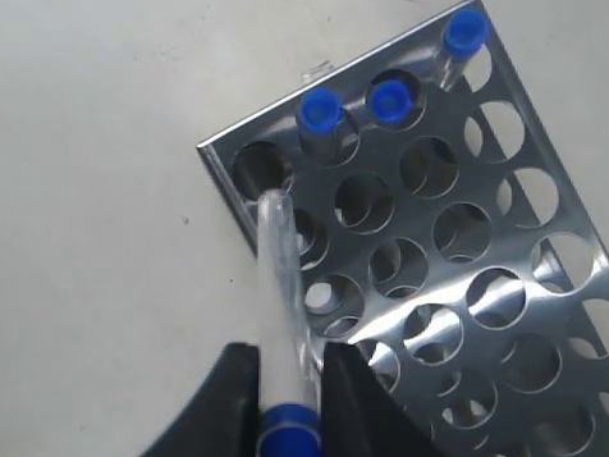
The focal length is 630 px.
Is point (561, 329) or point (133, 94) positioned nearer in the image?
point (561, 329)

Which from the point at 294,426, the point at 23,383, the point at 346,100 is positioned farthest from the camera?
the point at 23,383

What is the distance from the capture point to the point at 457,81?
0.217 m

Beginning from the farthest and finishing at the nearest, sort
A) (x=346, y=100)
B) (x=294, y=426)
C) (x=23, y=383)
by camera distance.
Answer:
1. (x=23, y=383)
2. (x=346, y=100)
3. (x=294, y=426)

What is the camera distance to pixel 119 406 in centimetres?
29.2

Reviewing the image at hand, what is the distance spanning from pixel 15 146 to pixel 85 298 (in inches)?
2.96

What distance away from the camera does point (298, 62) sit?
296mm

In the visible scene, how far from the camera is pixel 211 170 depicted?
0.210m

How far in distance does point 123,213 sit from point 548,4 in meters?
0.227

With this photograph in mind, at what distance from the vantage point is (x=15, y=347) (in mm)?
286

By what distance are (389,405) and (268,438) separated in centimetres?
2.7

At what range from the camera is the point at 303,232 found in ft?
0.721

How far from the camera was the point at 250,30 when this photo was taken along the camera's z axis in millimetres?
293

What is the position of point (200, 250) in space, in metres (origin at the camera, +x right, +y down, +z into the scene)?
(-0.049, 0.010, 0.293)

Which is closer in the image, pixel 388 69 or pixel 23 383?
pixel 388 69

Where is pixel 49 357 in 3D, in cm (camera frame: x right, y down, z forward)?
(-11.6, 5.9, 28.7)

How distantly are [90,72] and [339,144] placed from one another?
0.138m

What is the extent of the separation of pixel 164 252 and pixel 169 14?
0.110 metres

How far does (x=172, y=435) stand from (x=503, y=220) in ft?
0.544

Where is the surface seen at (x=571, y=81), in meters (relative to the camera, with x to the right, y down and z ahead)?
(0.131, -0.072, 0.313)

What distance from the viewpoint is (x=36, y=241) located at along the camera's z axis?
28.5 centimetres

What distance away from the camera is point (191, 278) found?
0.962ft

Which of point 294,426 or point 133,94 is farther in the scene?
point 133,94
